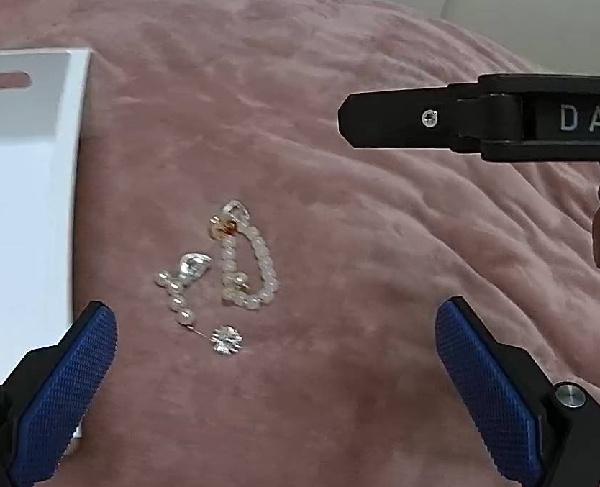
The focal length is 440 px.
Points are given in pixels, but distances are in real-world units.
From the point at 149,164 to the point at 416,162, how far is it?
0.259 metres

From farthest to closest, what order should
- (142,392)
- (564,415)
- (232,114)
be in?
(232,114)
(142,392)
(564,415)

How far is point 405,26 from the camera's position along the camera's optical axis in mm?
608

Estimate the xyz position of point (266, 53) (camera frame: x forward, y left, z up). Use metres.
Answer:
(0.514, 0.040, 0.236)

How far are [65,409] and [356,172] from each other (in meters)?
0.359

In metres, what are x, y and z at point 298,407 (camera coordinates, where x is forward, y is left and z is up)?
(0.270, 0.000, -0.106)

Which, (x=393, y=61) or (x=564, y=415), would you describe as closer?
(x=564, y=415)

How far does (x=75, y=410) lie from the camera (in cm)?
8.8

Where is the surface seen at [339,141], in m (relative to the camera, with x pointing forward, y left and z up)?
(0.436, -0.040, 0.102)

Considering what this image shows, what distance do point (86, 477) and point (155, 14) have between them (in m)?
0.547

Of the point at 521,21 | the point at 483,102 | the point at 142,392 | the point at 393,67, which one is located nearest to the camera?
the point at 483,102

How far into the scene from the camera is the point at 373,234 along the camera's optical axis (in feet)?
1.208

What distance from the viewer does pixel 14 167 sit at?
33.0cm

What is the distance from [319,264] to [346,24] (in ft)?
1.383

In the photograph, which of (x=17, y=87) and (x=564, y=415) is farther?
(x=17, y=87)

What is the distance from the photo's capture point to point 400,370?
29.2cm

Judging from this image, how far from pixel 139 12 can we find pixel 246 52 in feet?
0.553

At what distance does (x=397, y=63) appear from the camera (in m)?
0.536

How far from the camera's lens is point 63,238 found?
21.1 centimetres

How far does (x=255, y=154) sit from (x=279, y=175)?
34 mm

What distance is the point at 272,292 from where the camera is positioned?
323 millimetres

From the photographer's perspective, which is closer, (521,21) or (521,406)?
(521,406)

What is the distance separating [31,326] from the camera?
265 mm
